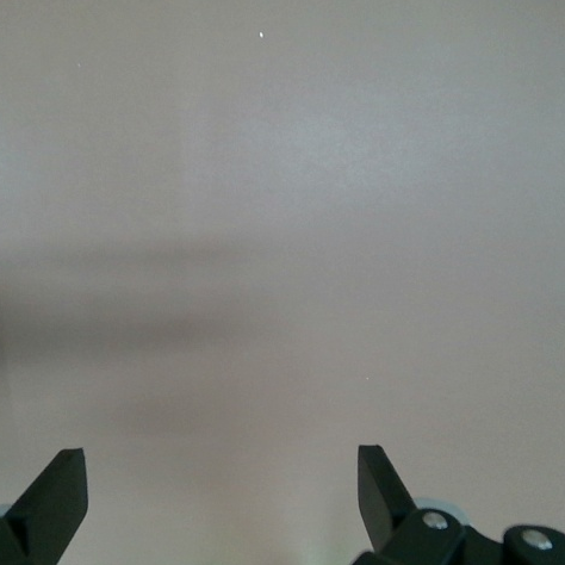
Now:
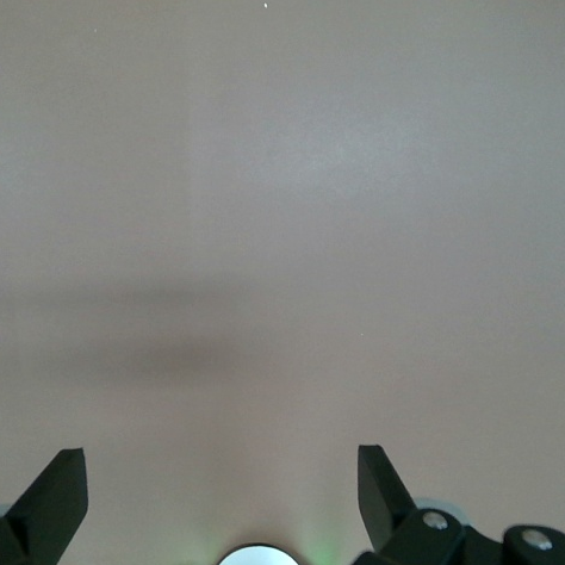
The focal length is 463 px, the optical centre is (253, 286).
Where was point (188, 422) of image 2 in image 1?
[188, 468]
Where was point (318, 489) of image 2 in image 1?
[324, 533]
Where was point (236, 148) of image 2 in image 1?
[233, 187]
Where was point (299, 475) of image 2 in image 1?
[304, 519]
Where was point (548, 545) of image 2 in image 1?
on the gripper
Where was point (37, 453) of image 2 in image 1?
hidden
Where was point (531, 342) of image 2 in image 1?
[545, 384]
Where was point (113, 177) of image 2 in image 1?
[103, 219]
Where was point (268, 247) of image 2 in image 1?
[268, 290]
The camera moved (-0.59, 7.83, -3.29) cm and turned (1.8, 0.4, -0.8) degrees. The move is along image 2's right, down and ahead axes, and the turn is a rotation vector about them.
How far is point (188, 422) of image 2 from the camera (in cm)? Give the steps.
Same point in image 1: (188, 468)
Lens distortion: small
Corrected for the turn = (188, 468) rotated by (-1.8, -0.4, 0.8) degrees = (181, 484)
Parallax in y = 484 − 422 = 62 px
Pixels from centre = 484 − 286 = 198 px
Depth = (focal length × move down − pixels from centre × move ahead) / parallax = (463 × 7.83 − 198 × (-3.29)) / 62 = (3625.29 − (-651.42)) / 62 = 4276.71 / 62 = 69.0 cm
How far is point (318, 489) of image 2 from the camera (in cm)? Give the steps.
Same point in image 1: (324, 533)
Lens distortion: small
Corrected for the turn = (324, 533) rotated by (-1.8, -0.4, 0.8) degrees = (318, 553)
Parallax in y = 553 − 489 = 64 px
Pixels from centre = 553 − 286 = 267 px
Depth = (focal length × move down − pixels from centre × move ahead) / parallax = (463 × 7.83 − 267 × (-3.29)) / 64 = (3625.29 − (-878.43)) / 64 = 4503.72 / 64 = 70.4 cm
